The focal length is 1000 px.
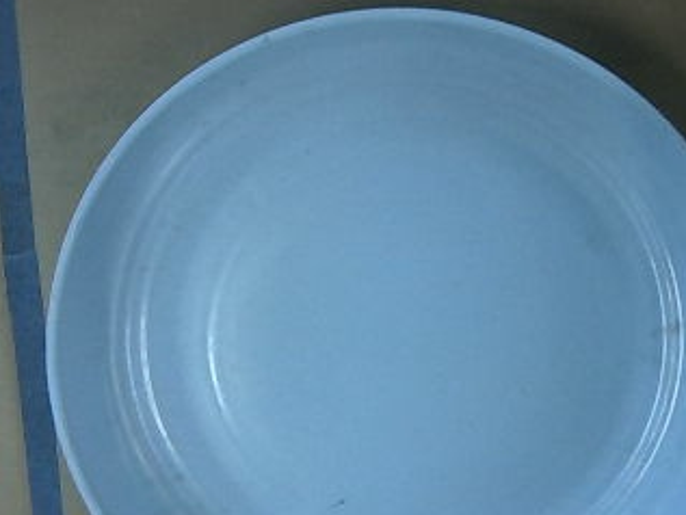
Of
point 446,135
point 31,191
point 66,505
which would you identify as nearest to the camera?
point 446,135

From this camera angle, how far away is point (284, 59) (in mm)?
273

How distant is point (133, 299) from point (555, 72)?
13.8 centimetres

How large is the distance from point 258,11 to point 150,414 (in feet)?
0.41

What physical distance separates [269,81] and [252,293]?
2.52 inches

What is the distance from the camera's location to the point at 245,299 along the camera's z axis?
30.1cm

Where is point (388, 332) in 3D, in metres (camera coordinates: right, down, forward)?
(0.014, 0.022, 0.300)

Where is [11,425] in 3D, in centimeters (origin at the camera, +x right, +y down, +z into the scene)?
(-10.3, 5.2, 32.4)

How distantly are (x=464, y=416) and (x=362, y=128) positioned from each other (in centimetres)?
9.3

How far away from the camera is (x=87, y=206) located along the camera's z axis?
28.2 cm

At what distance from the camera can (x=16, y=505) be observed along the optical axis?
330 mm

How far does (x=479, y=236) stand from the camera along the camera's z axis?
0.29 meters

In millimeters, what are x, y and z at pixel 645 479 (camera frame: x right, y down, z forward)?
(92, 67, 298)

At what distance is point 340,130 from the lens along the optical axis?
0.29 metres

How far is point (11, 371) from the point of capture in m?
0.32

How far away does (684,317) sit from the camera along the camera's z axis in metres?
0.28

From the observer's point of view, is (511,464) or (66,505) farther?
(66,505)

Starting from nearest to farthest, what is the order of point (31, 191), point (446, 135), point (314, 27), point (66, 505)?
point (314, 27) < point (446, 135) < point (31, 191) < point (66, 505)

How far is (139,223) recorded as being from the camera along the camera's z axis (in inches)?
11.47

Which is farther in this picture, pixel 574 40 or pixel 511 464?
pixel 511 464

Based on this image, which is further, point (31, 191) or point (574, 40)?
point (31, 191)

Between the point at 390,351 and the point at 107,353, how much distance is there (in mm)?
83

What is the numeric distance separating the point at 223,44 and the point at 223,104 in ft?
0.07
